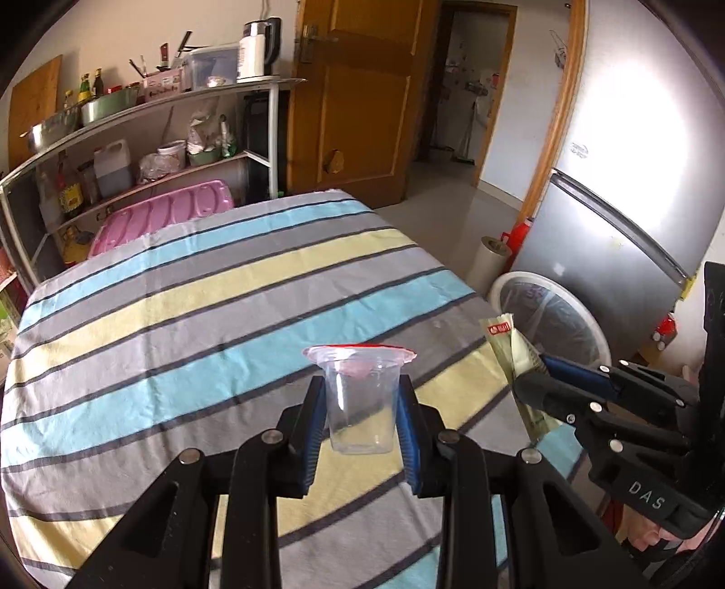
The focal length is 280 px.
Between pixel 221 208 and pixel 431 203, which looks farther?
pixel 431 203

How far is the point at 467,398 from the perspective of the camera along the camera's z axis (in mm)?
204

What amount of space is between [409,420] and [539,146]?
255.1cm

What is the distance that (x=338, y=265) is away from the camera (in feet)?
0.99

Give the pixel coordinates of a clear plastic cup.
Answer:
(360, 399)

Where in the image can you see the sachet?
(514, 358)

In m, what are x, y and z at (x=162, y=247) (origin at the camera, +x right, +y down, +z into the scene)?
(-0.262, -0.086, 0.299)

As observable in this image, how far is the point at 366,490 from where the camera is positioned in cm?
15.0

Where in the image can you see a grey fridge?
(635, 181)

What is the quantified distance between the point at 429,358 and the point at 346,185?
1.29m

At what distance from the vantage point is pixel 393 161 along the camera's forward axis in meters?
1.40

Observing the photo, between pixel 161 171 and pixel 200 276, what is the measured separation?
966mm

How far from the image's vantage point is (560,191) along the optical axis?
1.731 ft

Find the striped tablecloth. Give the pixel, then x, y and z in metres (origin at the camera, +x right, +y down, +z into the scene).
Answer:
(190, 308), at (-0.162, -0.002, 0.236)

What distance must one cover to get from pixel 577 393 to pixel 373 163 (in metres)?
1.48

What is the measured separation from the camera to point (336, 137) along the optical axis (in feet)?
3.57

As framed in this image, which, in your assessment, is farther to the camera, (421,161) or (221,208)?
(421,161)

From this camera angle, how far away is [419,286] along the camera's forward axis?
0.966 ft

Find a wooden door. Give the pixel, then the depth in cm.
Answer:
(363, 91), 98.0 cm

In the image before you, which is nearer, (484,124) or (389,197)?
(389,197)

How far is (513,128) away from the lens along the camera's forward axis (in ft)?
5.63

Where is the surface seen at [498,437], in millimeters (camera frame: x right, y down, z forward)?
(108, 97, 180)

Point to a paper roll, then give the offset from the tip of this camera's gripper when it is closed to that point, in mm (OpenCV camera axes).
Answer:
(492,258), offset (487, -225, 790)
